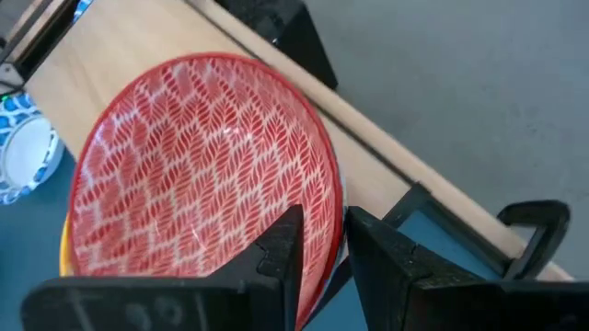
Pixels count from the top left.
The red patterned bowl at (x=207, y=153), left or right of the fingertips, and how much? Report lengths in cm. -> Left: 6 cm.
how far in front of the tool tip is the red patterned bowl, along the approach
Report lengths in cm. -> 5 cm.
